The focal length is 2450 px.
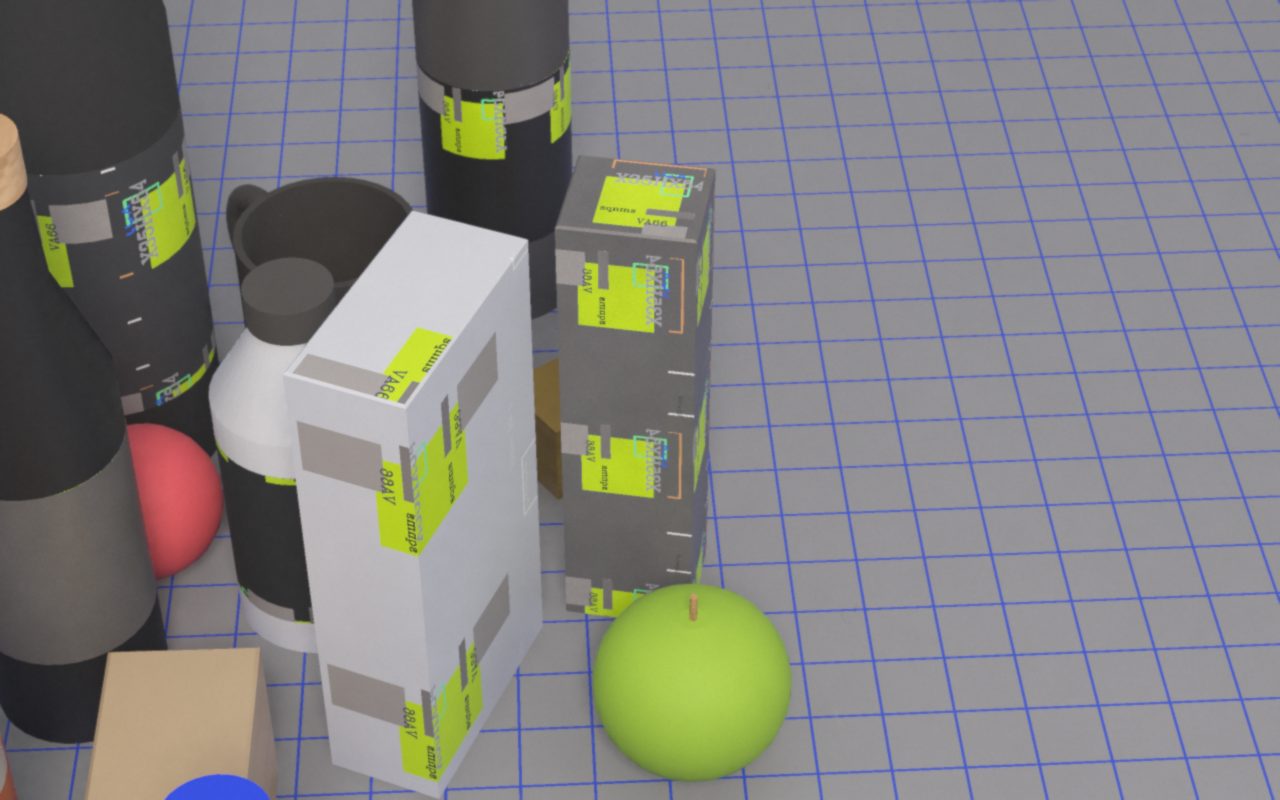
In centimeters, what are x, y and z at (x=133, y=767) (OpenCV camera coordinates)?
(-15.5, 11.3, 75.0)

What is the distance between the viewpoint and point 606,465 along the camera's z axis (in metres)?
0.83

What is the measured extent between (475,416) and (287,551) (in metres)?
0.11

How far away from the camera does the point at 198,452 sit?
880 mm

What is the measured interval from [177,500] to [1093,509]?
0.34 meters

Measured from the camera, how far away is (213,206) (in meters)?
1.07

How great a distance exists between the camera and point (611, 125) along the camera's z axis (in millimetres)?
1113

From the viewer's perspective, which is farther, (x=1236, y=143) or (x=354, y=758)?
(x=1236, y=143)

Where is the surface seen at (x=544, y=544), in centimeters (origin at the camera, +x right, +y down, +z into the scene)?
(-3.6, 5.4, 91.1)

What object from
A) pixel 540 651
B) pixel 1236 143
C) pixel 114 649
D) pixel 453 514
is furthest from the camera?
pixel 1236 143

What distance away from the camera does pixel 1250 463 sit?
3.096 ft

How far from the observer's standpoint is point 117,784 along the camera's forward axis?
2.443ft

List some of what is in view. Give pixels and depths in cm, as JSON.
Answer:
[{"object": "box", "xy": [420, 497], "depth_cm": 73.2}]

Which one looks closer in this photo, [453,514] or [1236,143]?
[453,514]

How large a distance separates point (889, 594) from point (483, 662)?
0.520 ft

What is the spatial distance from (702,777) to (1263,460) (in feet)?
0.92

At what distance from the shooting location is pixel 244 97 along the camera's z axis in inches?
44.50

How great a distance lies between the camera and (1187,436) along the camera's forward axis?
95.5 cm
